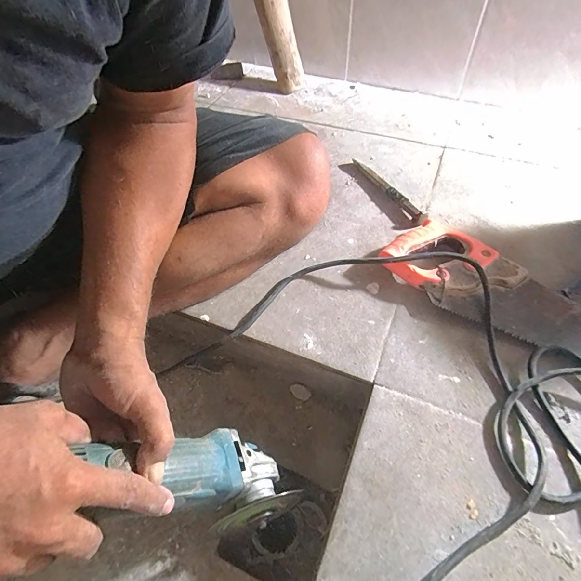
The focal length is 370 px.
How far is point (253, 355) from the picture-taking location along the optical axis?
48.0cm

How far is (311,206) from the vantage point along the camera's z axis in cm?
42.6

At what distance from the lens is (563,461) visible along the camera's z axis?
347 mm

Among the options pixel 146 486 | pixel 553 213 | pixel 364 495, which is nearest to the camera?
pixel 146 486

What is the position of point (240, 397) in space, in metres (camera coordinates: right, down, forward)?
(-0.068, 0.145, 0.494)

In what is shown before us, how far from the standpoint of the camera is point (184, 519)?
1.328 feet

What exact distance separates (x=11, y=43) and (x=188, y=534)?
443mm

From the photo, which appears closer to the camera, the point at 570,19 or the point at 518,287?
the point at 518,287

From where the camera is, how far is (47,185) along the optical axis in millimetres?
300

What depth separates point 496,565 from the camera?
299 millimetres

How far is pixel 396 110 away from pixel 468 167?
0.227 m

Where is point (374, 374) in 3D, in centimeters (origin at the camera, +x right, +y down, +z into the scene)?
(9.3, 9.4, 40.7)

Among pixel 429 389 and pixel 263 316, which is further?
pixel 263 316

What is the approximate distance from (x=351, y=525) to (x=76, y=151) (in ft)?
1.373

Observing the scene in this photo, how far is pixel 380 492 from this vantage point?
1.097 feet

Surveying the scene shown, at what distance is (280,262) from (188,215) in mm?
158

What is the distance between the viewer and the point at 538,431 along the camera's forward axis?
0.362 metres

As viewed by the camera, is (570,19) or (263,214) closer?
(263,214)

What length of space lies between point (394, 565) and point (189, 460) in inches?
7.62

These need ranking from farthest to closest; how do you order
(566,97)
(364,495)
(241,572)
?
(566,97), (241,572), (364,495)

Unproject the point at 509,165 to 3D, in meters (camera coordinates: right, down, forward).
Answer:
(0.387, -0.221, 0.645)

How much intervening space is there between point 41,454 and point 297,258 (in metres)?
0.365

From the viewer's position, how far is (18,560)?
215 mm
